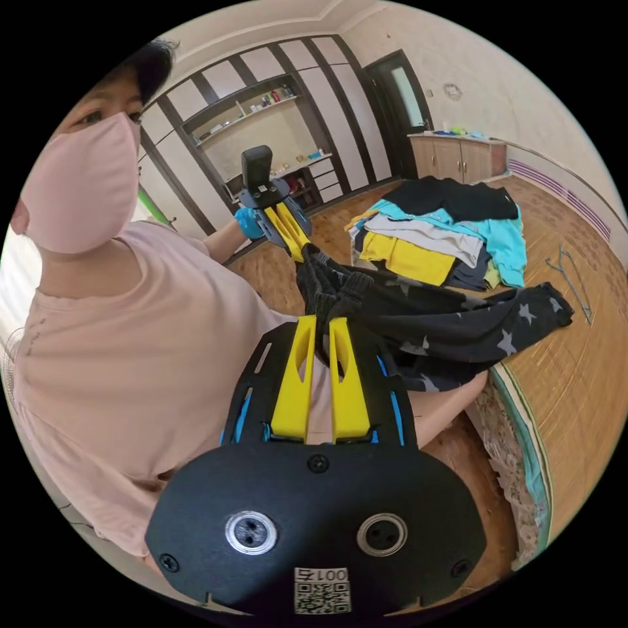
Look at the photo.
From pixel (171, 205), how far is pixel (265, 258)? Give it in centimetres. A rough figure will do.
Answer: Best guess: 171 cm.
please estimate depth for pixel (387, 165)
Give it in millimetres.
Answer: 2262 mm, roughly.
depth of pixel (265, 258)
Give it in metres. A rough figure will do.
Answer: Its depth is about 2.34 m.
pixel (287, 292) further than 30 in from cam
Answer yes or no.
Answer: Yes
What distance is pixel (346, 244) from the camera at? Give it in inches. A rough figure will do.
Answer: I'd estimate 71 in.
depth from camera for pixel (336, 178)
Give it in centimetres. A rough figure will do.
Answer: Looks like 231 cm.
